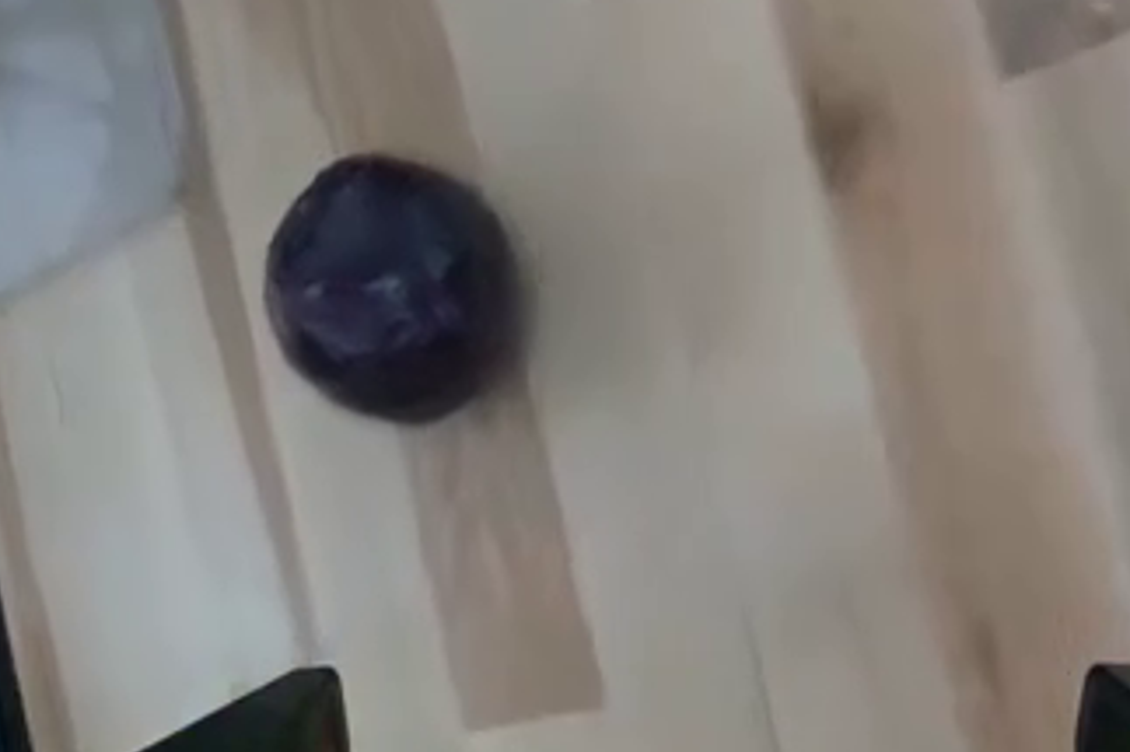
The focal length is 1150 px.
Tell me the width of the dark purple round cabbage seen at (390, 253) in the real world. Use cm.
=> Roughly 6.2 centimetres
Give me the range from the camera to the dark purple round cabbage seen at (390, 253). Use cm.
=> Roughly 25.9 centimetres
